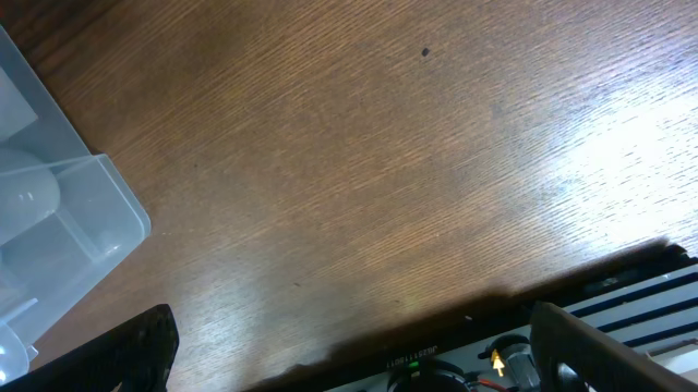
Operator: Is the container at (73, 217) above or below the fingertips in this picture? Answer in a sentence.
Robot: The container at (73, 217) appears above the fingertips in the picture.
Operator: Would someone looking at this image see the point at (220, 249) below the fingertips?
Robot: No.
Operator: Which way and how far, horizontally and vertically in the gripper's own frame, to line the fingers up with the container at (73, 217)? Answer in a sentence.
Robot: You'd move 23.0 centimetres left and 6.8 centimetres down.
